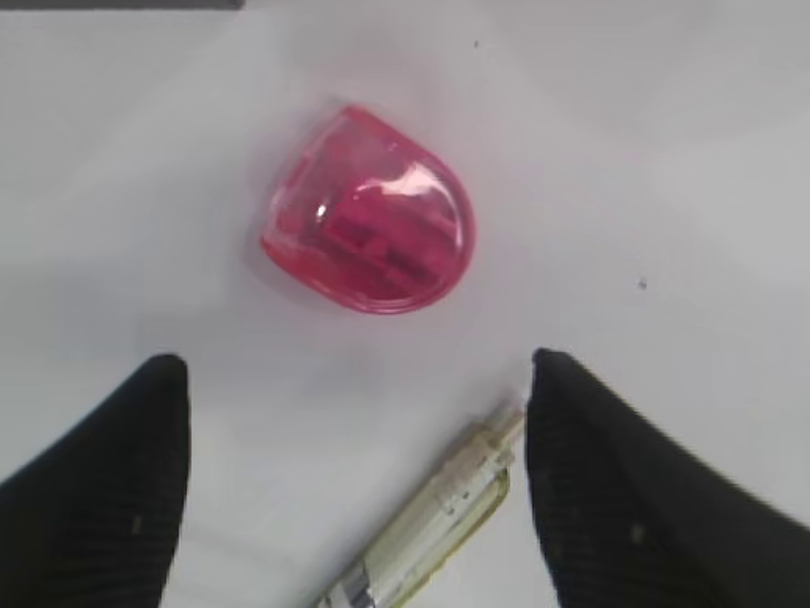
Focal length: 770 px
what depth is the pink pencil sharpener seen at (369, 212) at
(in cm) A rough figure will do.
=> 15 centimetres
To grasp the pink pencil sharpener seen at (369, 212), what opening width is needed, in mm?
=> 42 millimetres
